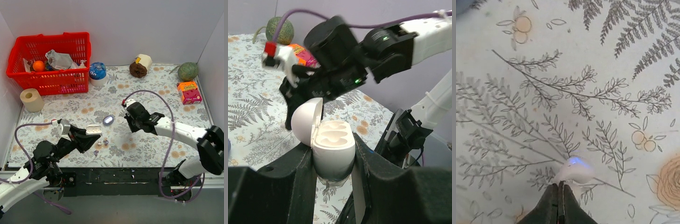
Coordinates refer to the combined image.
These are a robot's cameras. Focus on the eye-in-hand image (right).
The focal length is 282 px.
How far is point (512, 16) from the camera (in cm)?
17.5
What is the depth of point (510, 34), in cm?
17.7
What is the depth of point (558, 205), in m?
0.113
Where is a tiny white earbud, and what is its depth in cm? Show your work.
Pixel: (573, 171)
Endpoints: (560, 169), (594, 170)
Size in the image = sqrt((594 - 560)^2 + (170 - 169)^2) = 34 px
True size ≈ 2.4 cm
Distance from the camera = focal length * true size / size in the image = 282 * 2.4 / 34 = 19.9 cm
